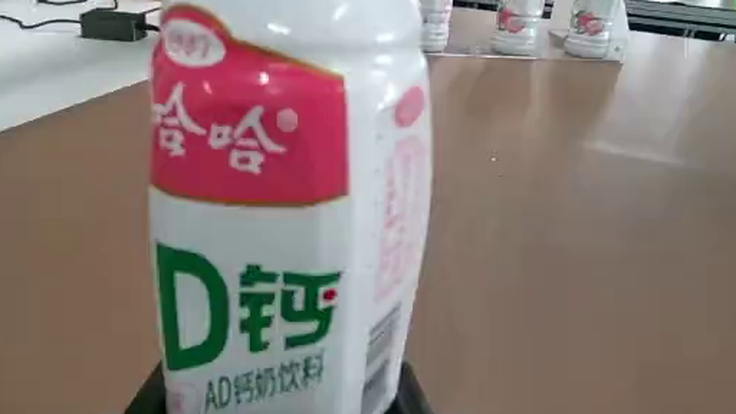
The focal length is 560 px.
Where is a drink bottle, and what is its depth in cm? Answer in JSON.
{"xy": [288, 212], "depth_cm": 8.1}
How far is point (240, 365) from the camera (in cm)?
9.4
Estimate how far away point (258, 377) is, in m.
0.095
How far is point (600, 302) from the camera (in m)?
0.296
